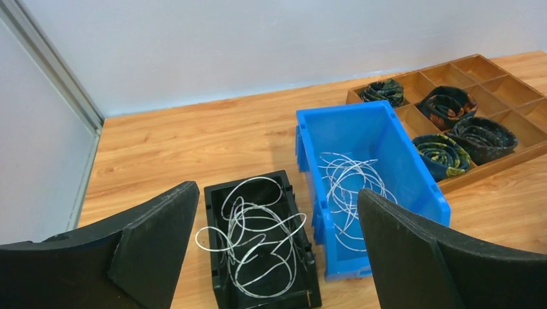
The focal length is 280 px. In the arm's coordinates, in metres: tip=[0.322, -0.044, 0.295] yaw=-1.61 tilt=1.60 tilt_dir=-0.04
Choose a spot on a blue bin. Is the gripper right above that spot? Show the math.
Blue bin: pixel (356, 130)
Spot straight below the gripper: below the picture
Offset right in the picture: about 0.118 m
Offset up in the picture: about 0.271 m
Picture right, in the arm's axes = (cos(yaw), sin(yaw)) = (cos(-1.61), sin(-1.61)) = (-0.039, -0.999)
Picture up, in the arm's axes = (-sin(yaw), cos(yaw)) = (0.999, -0.039)
Move = offset right * picture right + offset up * picture up = 0.118 * (-0.039, -0.999) + 0.271 * (0.999, -0.039) = (0.266, -0.128) m
New position = tip + move = (0.322, -0.044) + (0.266, -0.128) = (0.588, -0.172) m
Length of the move = sqrt(0.266^2 + (-0.128)^2) = 0.295 m
Lined up (within 0.02 m)? 0.295 >= 0.02, so no
